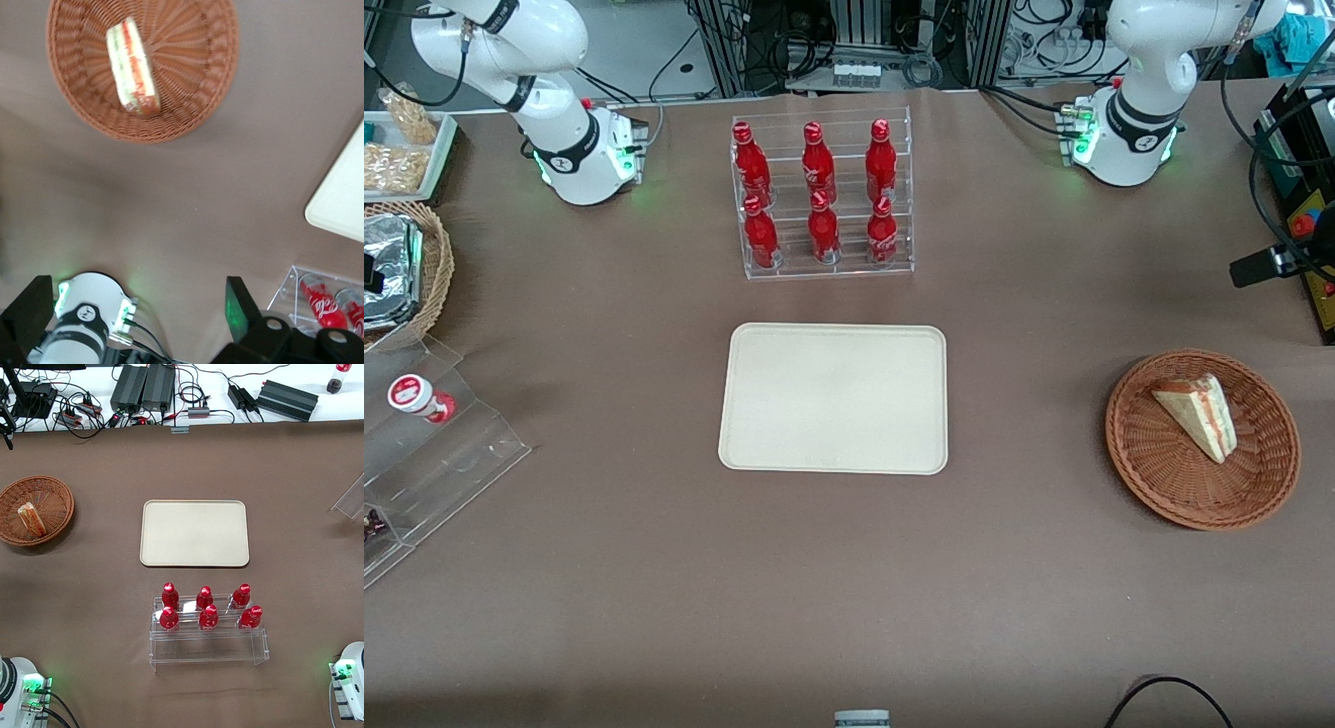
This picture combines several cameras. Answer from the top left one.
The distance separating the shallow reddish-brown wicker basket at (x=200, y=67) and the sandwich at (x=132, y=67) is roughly 13 centimeters.
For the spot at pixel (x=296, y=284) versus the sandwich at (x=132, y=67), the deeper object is the spot at pixel (x=296, y=284).
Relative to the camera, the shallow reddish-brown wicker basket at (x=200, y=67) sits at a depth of 50 centimeters.
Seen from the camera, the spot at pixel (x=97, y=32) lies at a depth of 48 centimeters.
